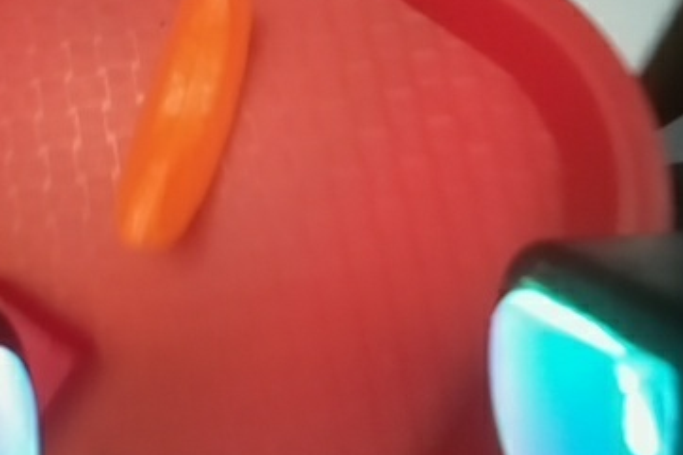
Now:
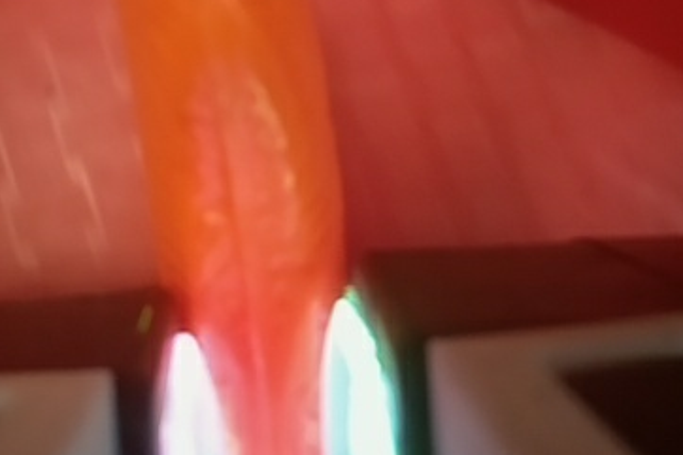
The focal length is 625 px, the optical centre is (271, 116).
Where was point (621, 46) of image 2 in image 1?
[456, 38]
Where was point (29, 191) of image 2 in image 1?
[144, 67]
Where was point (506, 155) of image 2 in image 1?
[384, 84]
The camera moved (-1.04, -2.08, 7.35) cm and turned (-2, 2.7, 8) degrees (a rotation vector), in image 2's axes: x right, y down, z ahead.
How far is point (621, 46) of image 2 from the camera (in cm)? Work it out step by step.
Match in image 1: (456, 38)
Lens distortion: too large to triangulate
Depth by eye ≈ 7.8 cm
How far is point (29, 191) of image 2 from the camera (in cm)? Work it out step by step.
Match in image 1: (144, 67)
Lens distortion: small
Corrected for the turn = (144, 67) rotated by (2, -2.7, -8) degrees = (105, 65)
Parallax in y = 65 − 191 = -126 px
Pixels from centre = 65 − 116 = -51 px
Depth = (focal length × move down − pixels from centre × move ahead) / parallax = (625 × (-2.08) − (-51) × 7.35) / (-126) = (-1300 − (-374.85)) / (-126) = -925.15 / (-126) = 7.3 cm
